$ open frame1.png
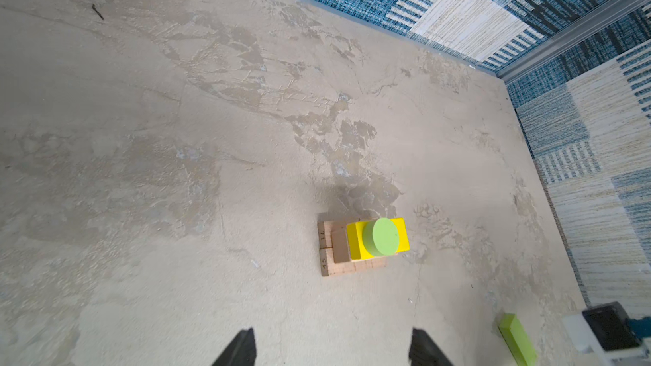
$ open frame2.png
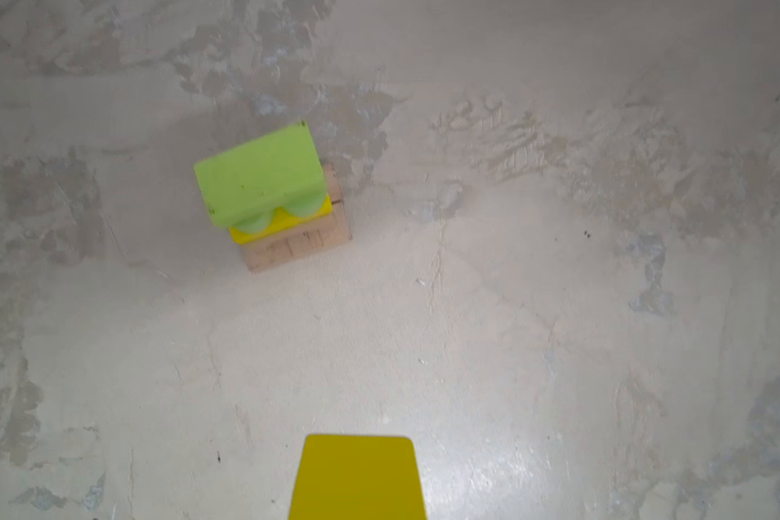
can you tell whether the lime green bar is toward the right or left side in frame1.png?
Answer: Right.
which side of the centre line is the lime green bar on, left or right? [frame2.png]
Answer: Left.
